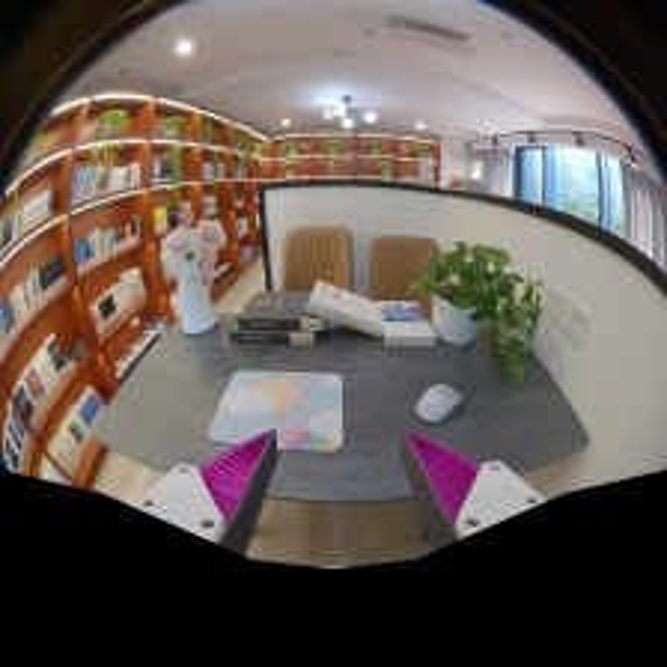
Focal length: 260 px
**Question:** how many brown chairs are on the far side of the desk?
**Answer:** There are two brown chairs.

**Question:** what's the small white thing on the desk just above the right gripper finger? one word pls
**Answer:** Mouse

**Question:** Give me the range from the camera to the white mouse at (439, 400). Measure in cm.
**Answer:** 45.4 centimeters.

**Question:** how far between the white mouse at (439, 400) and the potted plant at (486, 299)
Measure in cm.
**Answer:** 26.8 centimeters.

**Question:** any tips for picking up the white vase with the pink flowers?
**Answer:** Grip it gently around the body and keep it upright so it doesn't tip or crush the flowers.

